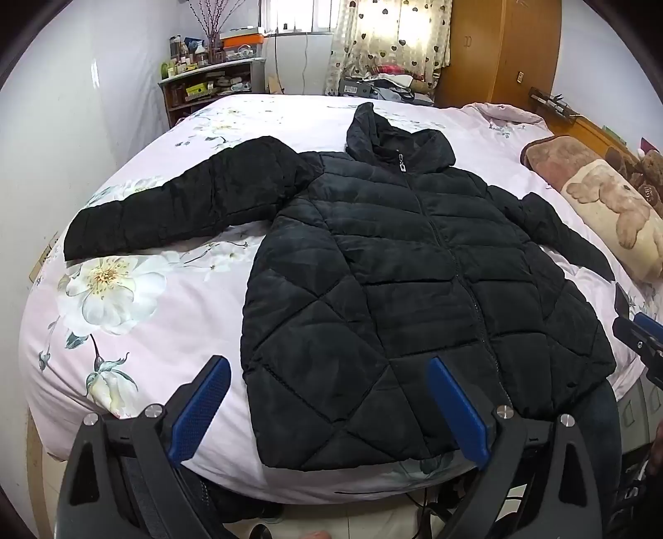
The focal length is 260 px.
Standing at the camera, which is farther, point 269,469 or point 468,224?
point 468,224

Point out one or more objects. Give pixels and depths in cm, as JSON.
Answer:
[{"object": "black quilted hooded jacket", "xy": [406, 282], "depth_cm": 27.5}, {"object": "pink floral bed", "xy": [137, 299], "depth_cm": 24.4}, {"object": "cluttered shelf", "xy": [211, 83], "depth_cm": 123.4}]

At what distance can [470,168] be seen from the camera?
57.4cm

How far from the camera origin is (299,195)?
365 millimetres

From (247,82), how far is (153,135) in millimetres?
731

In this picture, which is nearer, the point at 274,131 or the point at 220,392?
the point at 220,392

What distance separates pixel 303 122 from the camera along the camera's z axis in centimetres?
67.6

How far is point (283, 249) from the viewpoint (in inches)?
10.76

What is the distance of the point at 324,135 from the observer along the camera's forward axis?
0.61 m

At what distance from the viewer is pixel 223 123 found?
64.0cm

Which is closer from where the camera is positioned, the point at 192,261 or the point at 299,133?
the point at 192,261

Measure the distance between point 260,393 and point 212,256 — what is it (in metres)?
0.21

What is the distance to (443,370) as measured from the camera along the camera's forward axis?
0.10 meters

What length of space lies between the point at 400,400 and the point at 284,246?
0.644 feet

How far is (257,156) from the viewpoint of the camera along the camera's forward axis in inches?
13.93

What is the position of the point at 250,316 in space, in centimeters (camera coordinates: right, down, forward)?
(-7.0, 2.8, 22.2)

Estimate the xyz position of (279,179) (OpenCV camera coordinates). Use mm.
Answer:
(-70, -156, 349)

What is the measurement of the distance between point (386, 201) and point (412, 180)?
5.04 inches
